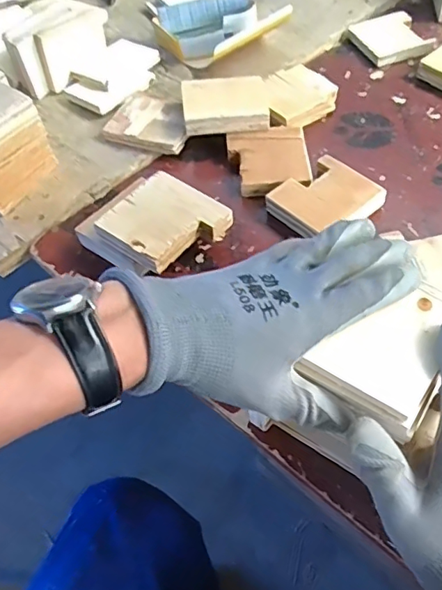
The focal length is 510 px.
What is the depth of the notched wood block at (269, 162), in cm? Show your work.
Edges: (228, 158), (305, 141)
Actual size ~ 8.5 cm
Size in the image = sqrt((305 - 228)**2 + (158 - 141)**2) = 79 px
Distance = focal length * actual size / size in the image = 510 * 8.5 / 79 = 54.9 cm
